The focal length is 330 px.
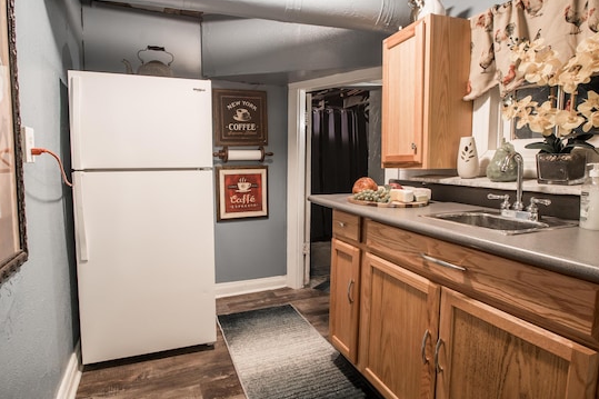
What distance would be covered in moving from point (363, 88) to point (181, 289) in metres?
2.97

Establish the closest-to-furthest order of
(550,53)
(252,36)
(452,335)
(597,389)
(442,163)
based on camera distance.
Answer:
(597,389), (452,335), (550,53), (442,163), (252,36)

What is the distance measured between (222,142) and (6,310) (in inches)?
79.4

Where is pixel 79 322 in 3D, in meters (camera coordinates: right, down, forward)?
(-1.34, 0.75, 1.97)

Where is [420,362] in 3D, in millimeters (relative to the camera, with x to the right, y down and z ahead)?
(462, 626, 1318)

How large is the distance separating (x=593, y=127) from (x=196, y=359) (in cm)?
232

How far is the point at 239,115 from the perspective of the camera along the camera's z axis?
2.84 meters

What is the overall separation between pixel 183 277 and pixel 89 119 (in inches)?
41.2

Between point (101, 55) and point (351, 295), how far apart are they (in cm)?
241

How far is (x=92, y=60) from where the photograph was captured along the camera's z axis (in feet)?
7.70

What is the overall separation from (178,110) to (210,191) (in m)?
0.52

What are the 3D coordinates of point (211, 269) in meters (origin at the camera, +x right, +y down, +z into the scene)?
(-0.57, 0.45, 2.12)

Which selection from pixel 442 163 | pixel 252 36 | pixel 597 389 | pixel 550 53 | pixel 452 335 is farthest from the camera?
pixel 252 36

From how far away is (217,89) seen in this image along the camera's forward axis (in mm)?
2765

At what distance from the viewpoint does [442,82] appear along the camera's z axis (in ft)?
5.88

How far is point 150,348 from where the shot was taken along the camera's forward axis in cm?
200

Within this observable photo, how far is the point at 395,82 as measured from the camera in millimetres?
1979

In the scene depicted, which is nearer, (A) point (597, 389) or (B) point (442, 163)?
(A) point (597, 389)

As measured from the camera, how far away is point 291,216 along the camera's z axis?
10.2 feet

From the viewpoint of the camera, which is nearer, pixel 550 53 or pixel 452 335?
pixel 452 335

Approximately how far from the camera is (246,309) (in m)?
2.73

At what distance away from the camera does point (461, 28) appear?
1821 mm
